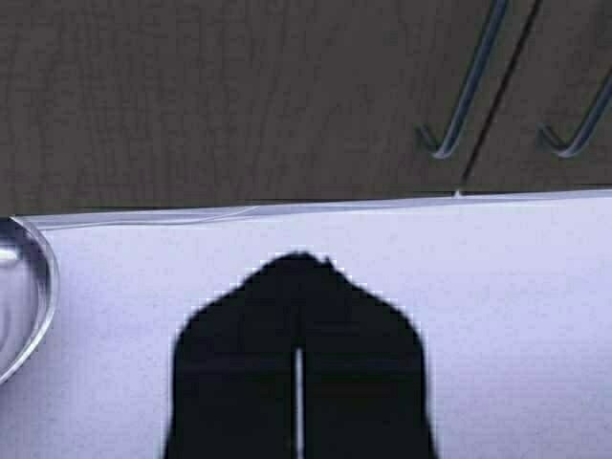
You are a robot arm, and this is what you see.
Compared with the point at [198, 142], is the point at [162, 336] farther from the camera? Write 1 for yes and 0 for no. 1
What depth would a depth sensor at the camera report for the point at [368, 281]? 72.5 cm
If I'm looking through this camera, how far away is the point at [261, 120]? 29.6 cm
